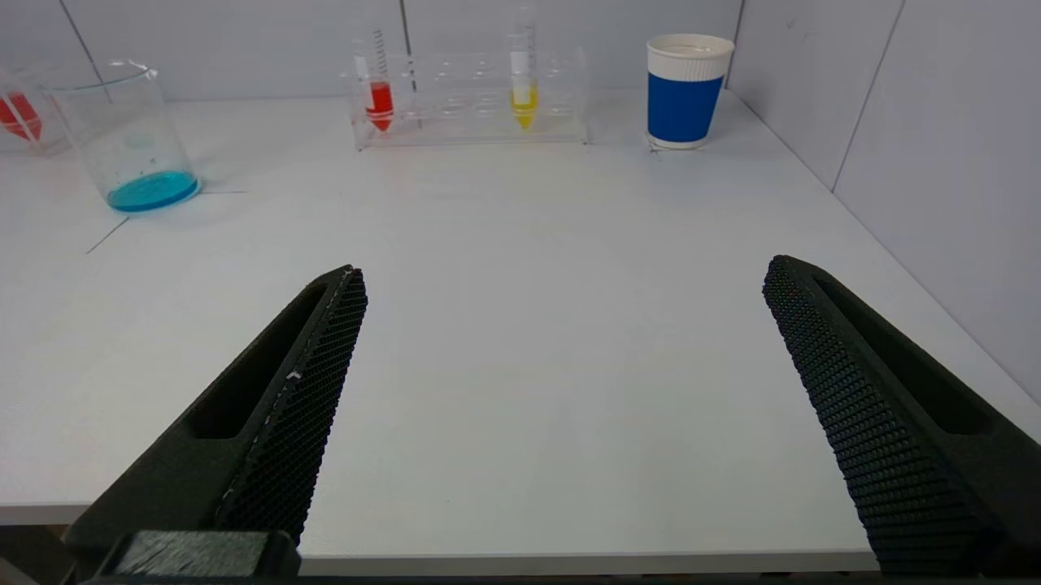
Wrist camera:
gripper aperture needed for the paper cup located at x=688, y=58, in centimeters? Probably around 6.3cm.
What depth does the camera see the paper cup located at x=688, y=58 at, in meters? 0.456m from the camera.
